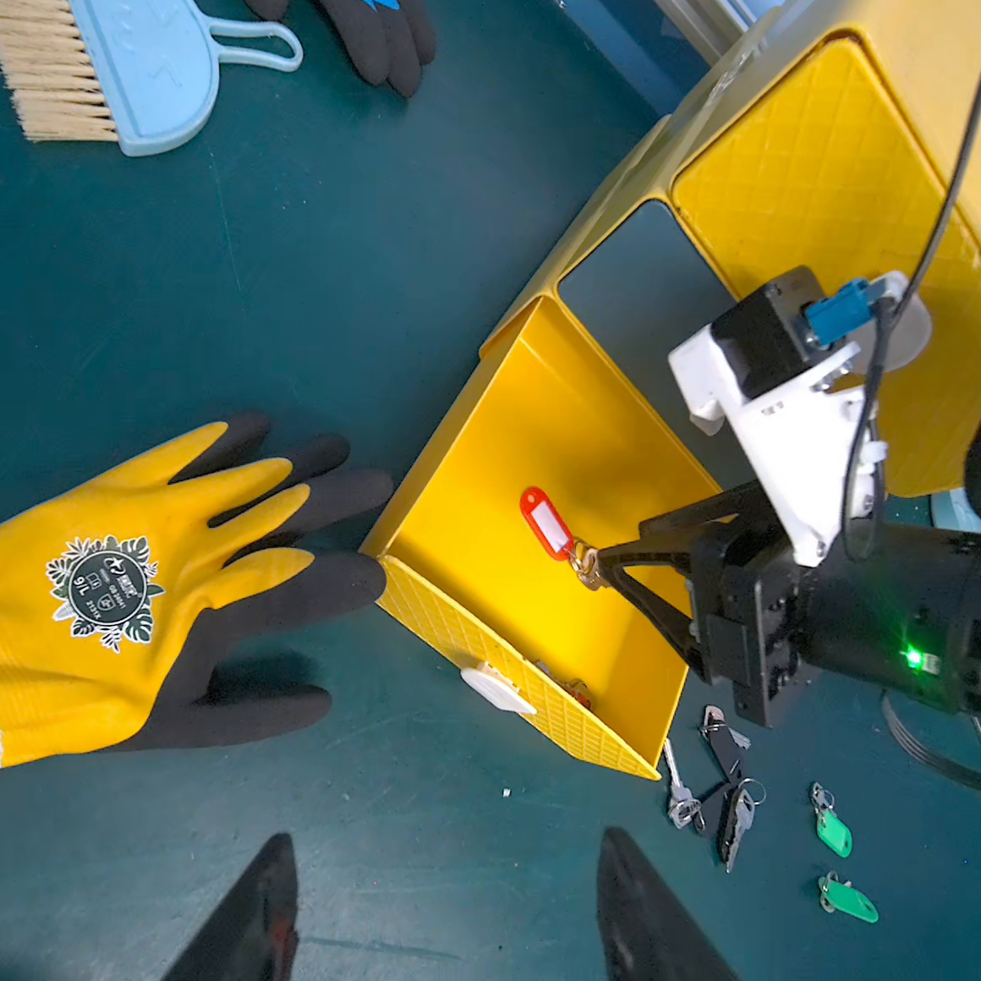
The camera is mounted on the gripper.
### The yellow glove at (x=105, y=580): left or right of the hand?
Left, that's it.

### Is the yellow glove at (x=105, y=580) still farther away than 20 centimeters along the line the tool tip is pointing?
No

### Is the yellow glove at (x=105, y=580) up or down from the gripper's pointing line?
Move down.

